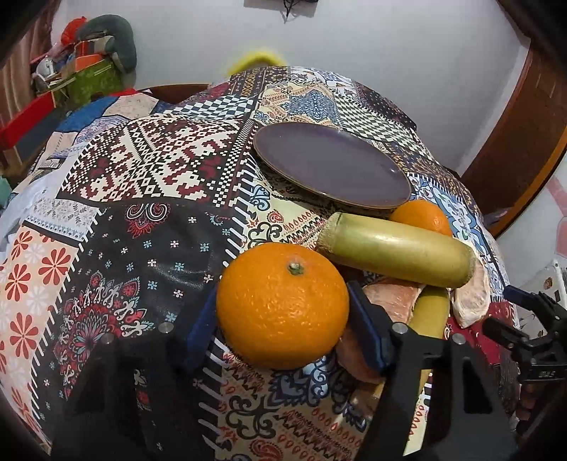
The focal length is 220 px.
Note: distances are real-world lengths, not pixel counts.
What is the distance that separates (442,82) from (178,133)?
1859 millimetres

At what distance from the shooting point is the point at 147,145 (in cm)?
20.4

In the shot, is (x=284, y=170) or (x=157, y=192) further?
(x=284, y=170)

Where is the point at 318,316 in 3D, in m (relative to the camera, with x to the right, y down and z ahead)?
(0.014, 0.035, 0.082)

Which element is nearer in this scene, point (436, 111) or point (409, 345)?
point (409, 345)

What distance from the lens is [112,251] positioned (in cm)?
12.1

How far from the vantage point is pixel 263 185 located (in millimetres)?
186

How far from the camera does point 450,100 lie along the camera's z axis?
3.771ft

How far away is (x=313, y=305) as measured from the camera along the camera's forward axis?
0.273 feet

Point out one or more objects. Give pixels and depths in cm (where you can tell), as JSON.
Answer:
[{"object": "grey stuffed cushion", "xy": [117, 39]}, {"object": "dark plate", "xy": [331, 167], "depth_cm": 24.6}, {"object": "plain white wall", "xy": [390, 53]}]

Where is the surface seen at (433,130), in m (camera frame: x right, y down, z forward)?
(1.294, -0.849, 1.420)

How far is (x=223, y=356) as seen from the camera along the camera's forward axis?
95mm

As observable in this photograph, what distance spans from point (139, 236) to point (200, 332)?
0.319ft

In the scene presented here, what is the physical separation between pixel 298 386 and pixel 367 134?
407 millimetres

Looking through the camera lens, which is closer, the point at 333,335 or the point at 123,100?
the point at 333,335

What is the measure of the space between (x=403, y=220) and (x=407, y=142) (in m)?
0.329

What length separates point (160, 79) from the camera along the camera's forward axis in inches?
40.49

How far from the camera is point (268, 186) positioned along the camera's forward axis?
195 mm
